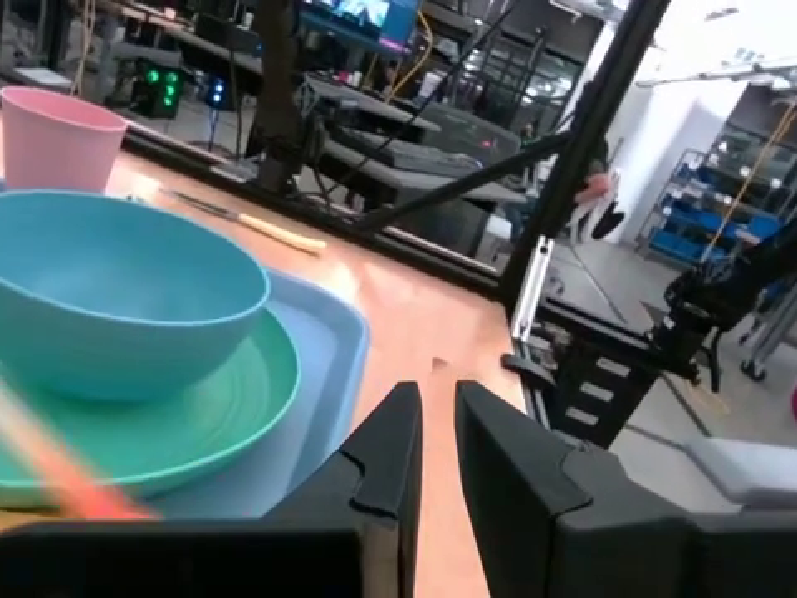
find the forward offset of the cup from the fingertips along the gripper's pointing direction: It's 295 millimetres.
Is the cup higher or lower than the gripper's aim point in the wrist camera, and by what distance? Moving 40 millimetres up aligns it.
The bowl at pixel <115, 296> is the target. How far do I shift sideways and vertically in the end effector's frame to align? The gripper should go 173 millimetres left and 51 millimetres down.
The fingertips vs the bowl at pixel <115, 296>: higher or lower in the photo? In the photo, the fingertips appear lower than the bowl at pixel <115, 296>.
